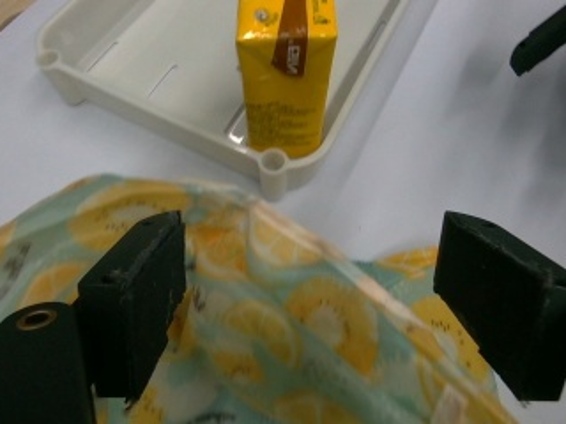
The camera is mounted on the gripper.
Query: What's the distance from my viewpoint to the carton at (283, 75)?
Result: about 16.9cm
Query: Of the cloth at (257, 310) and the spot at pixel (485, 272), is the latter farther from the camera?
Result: no
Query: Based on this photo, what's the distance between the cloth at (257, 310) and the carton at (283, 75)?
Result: about 10.1cm
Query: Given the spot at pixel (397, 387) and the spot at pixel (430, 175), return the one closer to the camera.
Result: the spot at pixel (397, 387)
